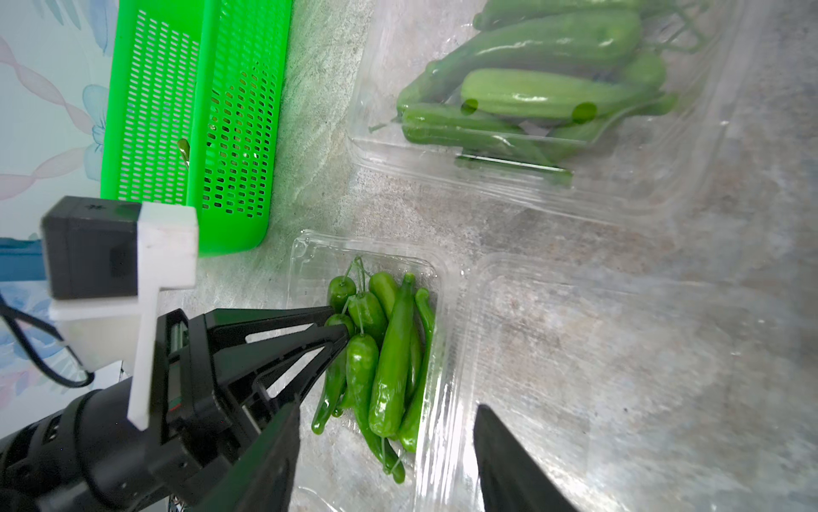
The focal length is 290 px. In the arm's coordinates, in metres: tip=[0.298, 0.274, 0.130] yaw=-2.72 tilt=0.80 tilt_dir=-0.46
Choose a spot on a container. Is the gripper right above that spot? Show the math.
Container: pixel (637, 167)
Spot straight below the gripper: (488, 356)
Error right in the image ≈ 0.086 m
Error up in the image ≈ 0.103 m
Image right, in the arm's axes = (cos(yaw), sin(yaw)) = (cos(-2.72), sin(-2.72)) = (-0.912, -0.409)
Image up, in the arm's axes = (-sin(yaw), cos(yaw)) = (0.409, -0.912)
Move = error right * image right + error up * image up = 0.086 * (-0.912, -0.409) + 0.103 * (0.409, -0.912) = (-0.036, -0.129) m
Goal = tip + move = (0.298, 0.274) + (-0.036, -0.129) = (0.262, 0.145) m
Distance to move = sqrt((-0.036)^2 + (-0.129)^2) = 0.134 m
Lined up (within 0.02 m)? 0.134 >= 0.02, so no
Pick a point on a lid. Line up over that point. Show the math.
Lid: pixel (649, 382)
Spot straight below the gripper: (488, 356)
Error right in the image ≈ 0.083 m
Error up in the image ≈ -0.004 m
Image right, in the arm's axes = (cos(yaw), sin(yaw)) = (cos(-2.72), sin(-2.72)) = (-0.912, -0.409)
Image up, in the arm's axes = (-sin(yaw), cos(yaw)) = (0.409, -0.912)
Move = error right * image right + error up * image up = 0.083 * (-0.912, -0.409) + (-0.004) * (0.409, -0.912) = (-0.077, -0.030) m
Goal = tip + move = (0.298, 0.274) + (-0.077, -0.030) = (0.221, 0.244) m
Distance to move = sqrt((-0.077)^2 + (-0.030)^2) = 0.083 m
Lined up before moving (within 0.02 m)? 0.083 >= 0.02, so no
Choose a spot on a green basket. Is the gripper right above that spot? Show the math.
Green basket: pixel (214, 73)
Spot straight below the gripper: (488, 356)
Error right in the image ≈ -0.199 m
Error up in the image ≈ 0.214 m
Image right, in the arm's axes = (cos(yaw), sin(yaw)) = (cos(-2.72), sin(-2.72)) = (-0.912, -0.409)
Image up, in the arm's axes = (-sin(yaw), cos(yaw)) = (0.409, -0.912)
Move = error right * image right + error up * image up = -0.199 * (-0.912, -0.409) + 0.214 * (0.409, -0.912) = (0.269, -0.114) m
Goal = tip + move = (0.298, 0.274) + (0.269, -0.114) = (0.567, 0.160) m
Distance to move = sqrt(0.269^2 + (-0.114)^2) = 0.292 m
Lined up (within 0.02 m)? 0.292 >= 0.02, so no
